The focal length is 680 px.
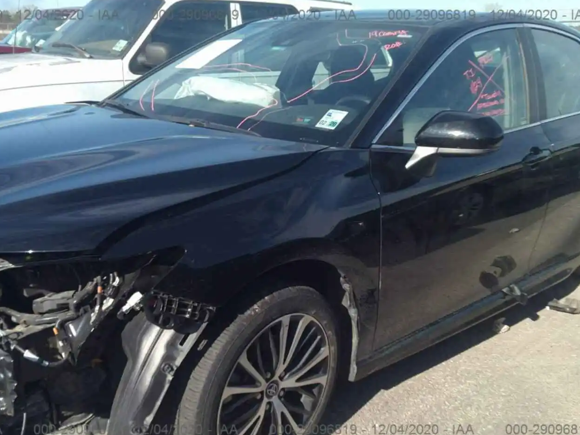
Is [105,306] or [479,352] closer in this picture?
[105,306]

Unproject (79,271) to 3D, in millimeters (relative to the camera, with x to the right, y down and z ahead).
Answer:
(-698, 178, 2229)

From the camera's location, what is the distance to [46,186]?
2.29 m

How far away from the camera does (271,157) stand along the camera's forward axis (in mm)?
2604

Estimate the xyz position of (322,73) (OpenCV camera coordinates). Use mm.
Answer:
(154, -690, 3330)

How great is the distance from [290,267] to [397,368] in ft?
4.69

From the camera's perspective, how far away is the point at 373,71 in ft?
10.4

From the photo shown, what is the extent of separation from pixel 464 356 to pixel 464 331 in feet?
1.08

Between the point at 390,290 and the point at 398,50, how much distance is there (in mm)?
1144

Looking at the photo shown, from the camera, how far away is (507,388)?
3.58 m

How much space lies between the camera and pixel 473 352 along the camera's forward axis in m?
3.94

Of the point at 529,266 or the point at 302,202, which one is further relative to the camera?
the point at 529,266

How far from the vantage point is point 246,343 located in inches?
95.1

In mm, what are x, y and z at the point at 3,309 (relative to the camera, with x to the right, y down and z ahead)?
(-937, 300, 2175)

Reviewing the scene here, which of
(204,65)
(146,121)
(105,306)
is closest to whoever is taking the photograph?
(105,306)

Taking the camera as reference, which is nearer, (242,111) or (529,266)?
(242,111)

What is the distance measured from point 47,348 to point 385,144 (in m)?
1.56

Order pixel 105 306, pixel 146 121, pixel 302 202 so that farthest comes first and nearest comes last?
pixel 146 121, pixel 302 202, pixel 105 306

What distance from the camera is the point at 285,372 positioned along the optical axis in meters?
2.64

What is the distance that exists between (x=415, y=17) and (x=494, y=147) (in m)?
1.12

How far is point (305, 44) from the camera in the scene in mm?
3632

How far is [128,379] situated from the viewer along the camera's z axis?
7.31 ft

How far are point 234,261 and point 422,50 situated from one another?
1512mm
